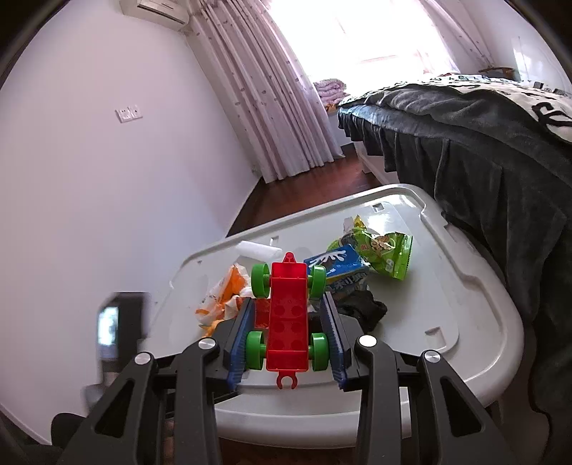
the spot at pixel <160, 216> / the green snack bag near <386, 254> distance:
91.5 centimeters
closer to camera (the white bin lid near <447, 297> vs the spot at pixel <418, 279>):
The white bin lid near <447, 297>
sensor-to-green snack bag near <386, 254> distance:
24.4 centimeters
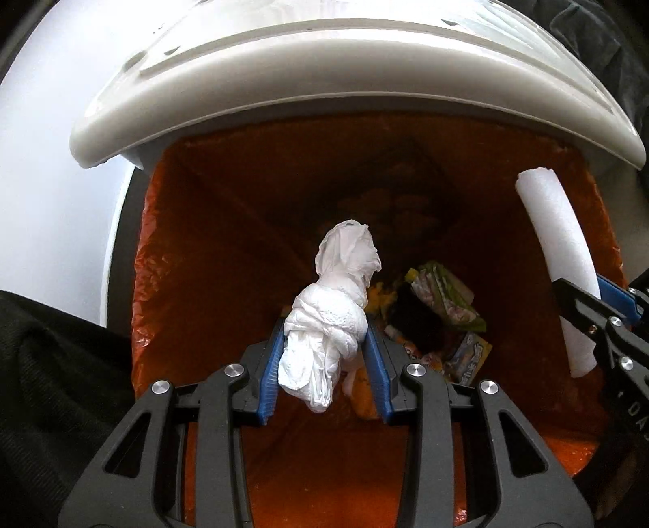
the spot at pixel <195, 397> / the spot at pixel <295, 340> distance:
4.2 centimeters
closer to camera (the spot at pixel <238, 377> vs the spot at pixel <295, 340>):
The spot at pixel <238, 377>
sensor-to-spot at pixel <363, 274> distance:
10.4 centimeters
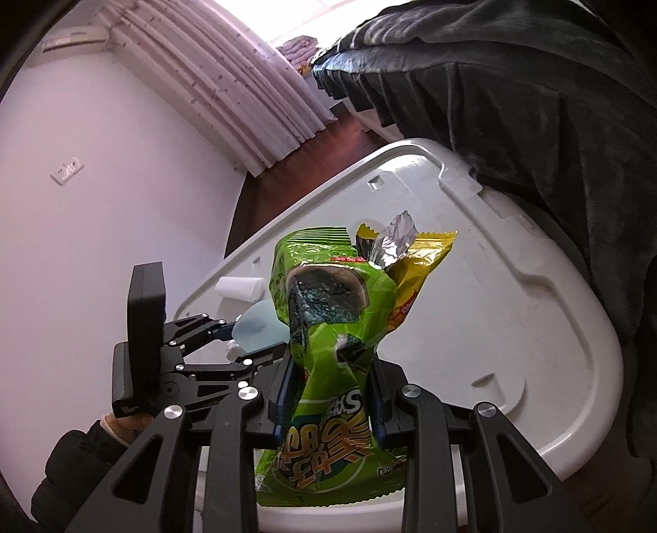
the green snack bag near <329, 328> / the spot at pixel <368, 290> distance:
1.8 centimeters
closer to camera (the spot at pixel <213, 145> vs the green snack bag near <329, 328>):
The green snack bag near <329, 328>
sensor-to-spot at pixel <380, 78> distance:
31.2 centimeters
